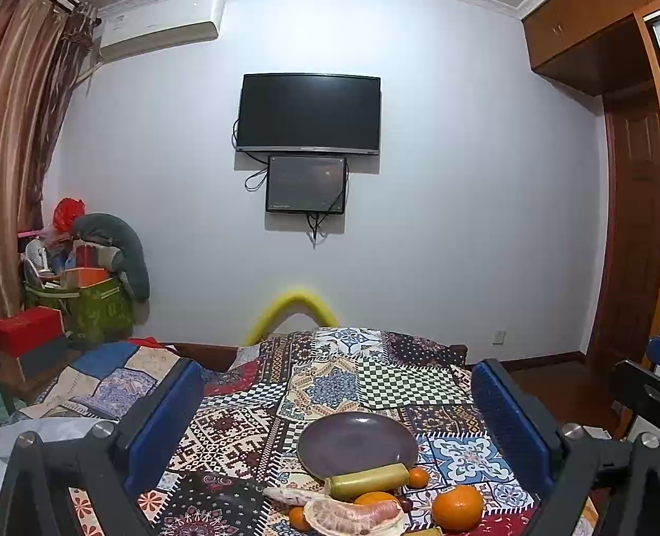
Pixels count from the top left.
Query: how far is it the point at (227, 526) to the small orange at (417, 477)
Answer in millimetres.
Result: 268 mm
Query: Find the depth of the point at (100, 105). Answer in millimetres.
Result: 1481 mm
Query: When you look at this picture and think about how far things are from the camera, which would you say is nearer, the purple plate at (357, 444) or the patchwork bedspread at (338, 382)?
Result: the purple plate
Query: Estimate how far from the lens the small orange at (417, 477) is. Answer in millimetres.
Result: 378 mm
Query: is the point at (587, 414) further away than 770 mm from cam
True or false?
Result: true
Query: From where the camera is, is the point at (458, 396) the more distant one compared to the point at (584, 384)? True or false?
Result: false
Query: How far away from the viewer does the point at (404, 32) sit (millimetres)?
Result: 1489 mm
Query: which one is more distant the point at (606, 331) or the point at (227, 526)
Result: the point at (606, 331)
